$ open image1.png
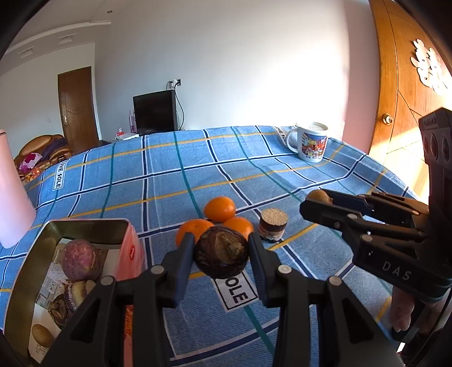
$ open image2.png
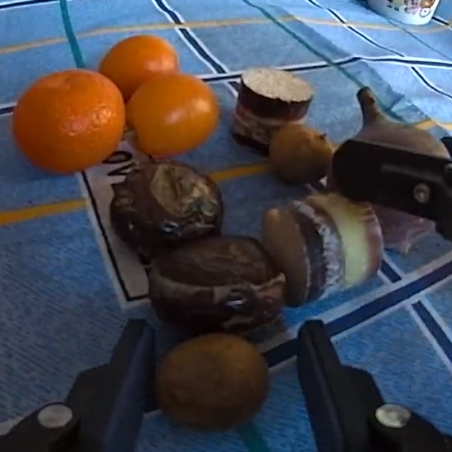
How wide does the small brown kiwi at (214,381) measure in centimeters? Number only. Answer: 2.8
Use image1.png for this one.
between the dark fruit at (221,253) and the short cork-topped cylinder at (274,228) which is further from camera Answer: short cork-topped cylinder
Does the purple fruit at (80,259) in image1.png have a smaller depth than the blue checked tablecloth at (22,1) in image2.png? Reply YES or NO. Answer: YES
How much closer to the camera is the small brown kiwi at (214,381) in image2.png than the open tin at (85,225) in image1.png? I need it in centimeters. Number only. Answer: 5.9
